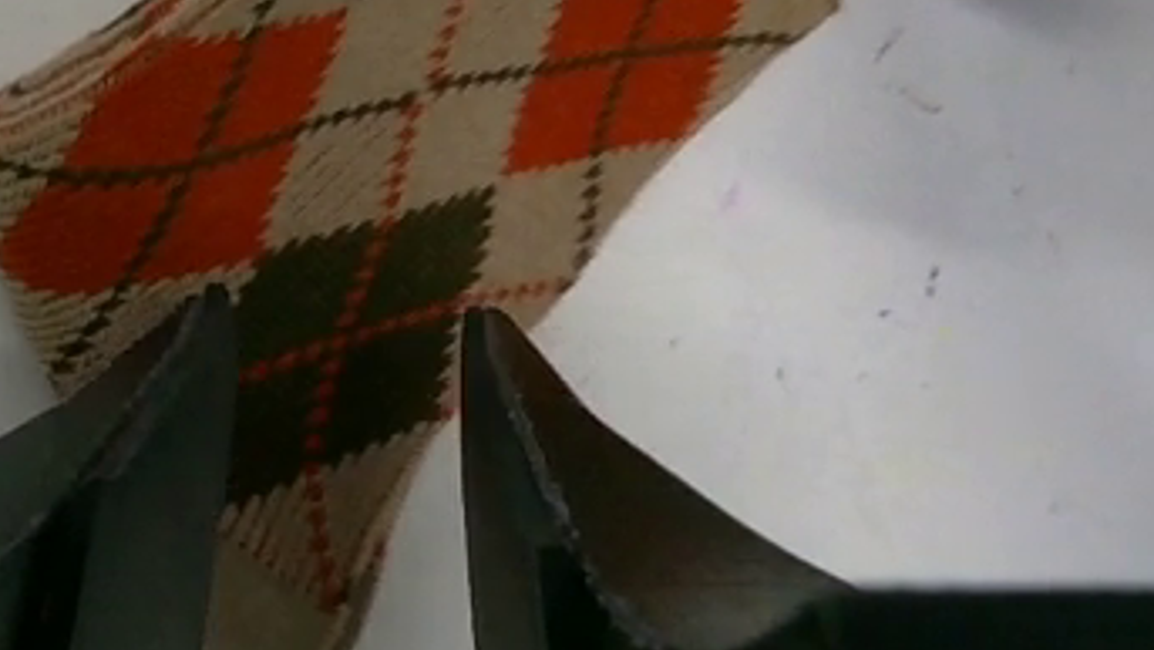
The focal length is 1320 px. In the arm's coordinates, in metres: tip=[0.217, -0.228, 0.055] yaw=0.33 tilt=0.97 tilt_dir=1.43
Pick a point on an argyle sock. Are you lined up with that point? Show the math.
Argyle sock: at (381, 116)
Where the gripper would land if lowered straight down: (197, 286)
Gap right in the image ≈ 0.027 m
Gap up in the image ≈ 0.023 m
Image right, in the arm's axes = (cos(yaw), sin(yaw)) = (cos(0.33), sin(0.33)) = (0.946, 0.324)
Image up, in the arm's axes = (-sin(yaw), cos(yaw)) = (-0.324, 0.946)
Move = gap right · image right + gap up · image up = 0.027 · (0.946, 0.324) + 0.023 · (-0.324, 0.946) = (0.018, 0.031) m
New position = tip + move = (0.217, -0.228) + (0.018, 0.031) = (0.235, -0.197) m
Distance to move = √(0.018² + 0.031²) = 0.036 m
Lined up (within 0.02 m)? 0.036 ≥ 0.02, so no
